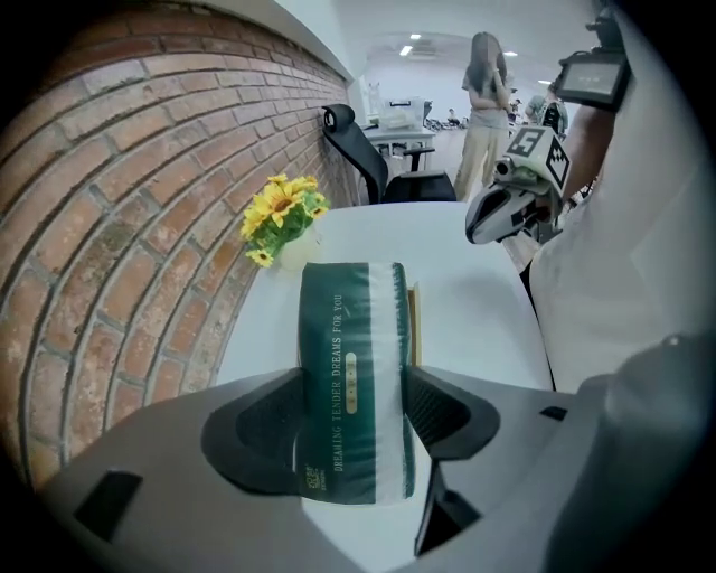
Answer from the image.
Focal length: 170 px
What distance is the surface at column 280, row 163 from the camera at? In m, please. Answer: Somewhere near 0.464 m.
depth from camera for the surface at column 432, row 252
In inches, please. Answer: 13.2 in.
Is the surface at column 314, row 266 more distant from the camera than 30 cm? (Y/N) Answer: N.
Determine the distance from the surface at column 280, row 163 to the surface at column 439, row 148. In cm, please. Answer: ~355.2 cm
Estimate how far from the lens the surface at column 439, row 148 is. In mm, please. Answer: I'd estimate 2488 mm.
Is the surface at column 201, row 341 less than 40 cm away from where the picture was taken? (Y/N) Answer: Y.
